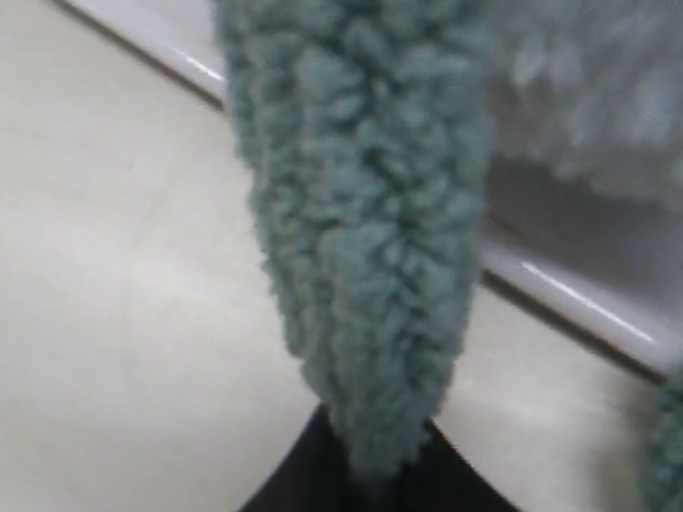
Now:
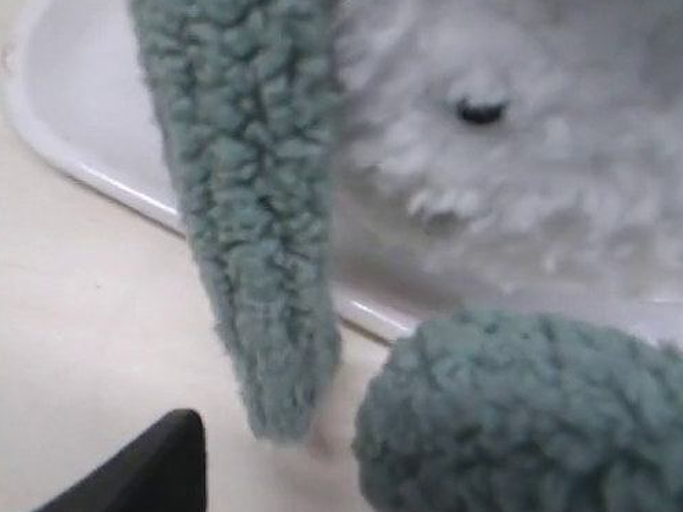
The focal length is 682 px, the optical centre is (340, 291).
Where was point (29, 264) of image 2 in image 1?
[37, 134]
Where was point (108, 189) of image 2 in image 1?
[142, 40]
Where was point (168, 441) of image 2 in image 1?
on the gripper
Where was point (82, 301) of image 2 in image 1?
[101, 186]
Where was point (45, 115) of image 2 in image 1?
out of view
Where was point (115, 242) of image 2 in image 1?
[148, 110]
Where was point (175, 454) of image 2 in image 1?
on the gripper
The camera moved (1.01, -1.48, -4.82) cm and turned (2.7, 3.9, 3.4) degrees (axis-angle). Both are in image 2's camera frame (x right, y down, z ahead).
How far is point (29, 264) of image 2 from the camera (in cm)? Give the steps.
Same point in image 1: (37, 134)
Lens distortion: small
Without the rotation = (37, 134) rotated by (-2.7, -3.9, -3.4) degrees = (-25, 183)
Shift in y = 183 - 264 = -81 px
Pixels from centre = 183 - 291 = -108 px
Depth = (focal length × move down - pixels from centre × move ahead) / shift = (682 × (-1.48) - (-108) × (-4.82)) / (-81) = (-1009.36 - 520.56) / (-81) = -1529.92 / (-81) = 18.9 cm
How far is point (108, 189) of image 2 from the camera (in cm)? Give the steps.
Same point in image 1: (142, 40)
Lens distortion: small
Without the rotation = (142, 40) rotated by (-2.7, -3.9, -3.4) degrees = (80, 84)
Shift in y = 84 - 189 = -105 px
Pixels from centre = 84 - 291 = -207 px
Depth = (focal length × move down - pixels from centre × move ahead) / shift = (682 × (-1.48) - (-207) × (-4.82)) / (-105) = (-1009.36 - 997.74) / (-105) = -2007.1 / (-105) = 19.1 cm
